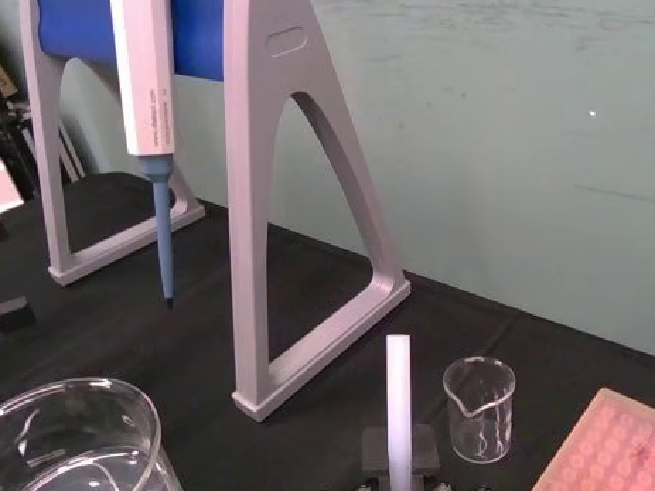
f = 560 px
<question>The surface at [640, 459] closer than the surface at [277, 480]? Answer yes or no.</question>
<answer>Yes.</answer>
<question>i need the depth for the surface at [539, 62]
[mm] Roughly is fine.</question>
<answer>Approximately 572 millimetres.</answer>
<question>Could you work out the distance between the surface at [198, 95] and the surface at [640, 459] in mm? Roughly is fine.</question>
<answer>Approximately 936 millimetres.</answer>
